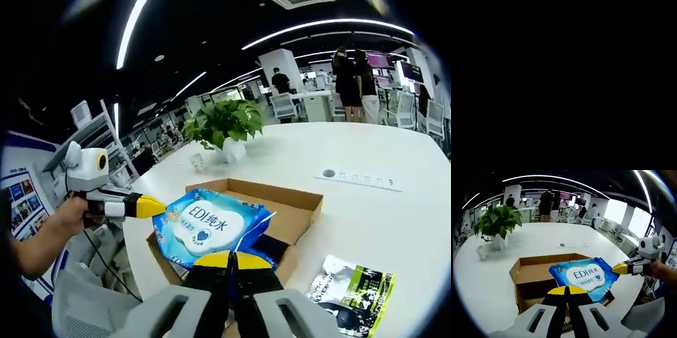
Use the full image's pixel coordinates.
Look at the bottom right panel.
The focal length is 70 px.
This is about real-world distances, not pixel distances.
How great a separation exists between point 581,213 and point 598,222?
1.602 meters

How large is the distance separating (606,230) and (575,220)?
8.076ft

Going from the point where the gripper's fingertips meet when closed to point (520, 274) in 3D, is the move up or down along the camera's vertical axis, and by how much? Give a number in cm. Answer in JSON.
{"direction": "down", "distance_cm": 2.6}

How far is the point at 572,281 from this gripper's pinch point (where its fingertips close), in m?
0.019

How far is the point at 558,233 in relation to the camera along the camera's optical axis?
0.697 m

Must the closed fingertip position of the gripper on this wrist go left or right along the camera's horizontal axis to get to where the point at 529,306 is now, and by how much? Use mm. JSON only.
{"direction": "left", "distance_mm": 133}

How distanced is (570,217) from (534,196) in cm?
501.7

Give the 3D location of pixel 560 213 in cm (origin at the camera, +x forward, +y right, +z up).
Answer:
(308.8, -33.6, 184.1)

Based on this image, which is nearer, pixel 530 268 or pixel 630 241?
pixel 530 268

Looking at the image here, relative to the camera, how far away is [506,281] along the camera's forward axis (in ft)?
0.751

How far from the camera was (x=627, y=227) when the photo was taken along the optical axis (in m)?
3.293

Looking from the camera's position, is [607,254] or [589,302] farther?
[607,254]

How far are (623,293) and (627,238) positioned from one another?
2.067 metres

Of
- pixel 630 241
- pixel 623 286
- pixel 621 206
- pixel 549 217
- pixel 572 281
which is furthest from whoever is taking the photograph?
pixel 621 206

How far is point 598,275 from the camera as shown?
17.3 centimetres

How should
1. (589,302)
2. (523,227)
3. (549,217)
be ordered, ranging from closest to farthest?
(589,302), (523,227), (549,217)

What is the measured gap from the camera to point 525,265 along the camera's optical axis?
0.305 meters

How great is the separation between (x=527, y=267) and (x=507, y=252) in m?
0.233

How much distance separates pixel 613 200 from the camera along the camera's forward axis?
11.996 feet

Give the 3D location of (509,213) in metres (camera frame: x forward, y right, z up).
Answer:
(0.306, -0.365, 0.249)

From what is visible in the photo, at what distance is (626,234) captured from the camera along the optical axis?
2855 mm

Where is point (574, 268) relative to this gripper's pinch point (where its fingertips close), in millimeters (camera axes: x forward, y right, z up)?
(44, 19, 16)

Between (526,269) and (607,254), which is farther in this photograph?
(607,254)

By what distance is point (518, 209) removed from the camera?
213.0 centimetres

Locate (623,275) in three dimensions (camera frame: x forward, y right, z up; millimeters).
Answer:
(397, 399, -159)

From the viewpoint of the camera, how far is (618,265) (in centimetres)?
17.5

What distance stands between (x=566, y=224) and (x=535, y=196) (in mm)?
6267
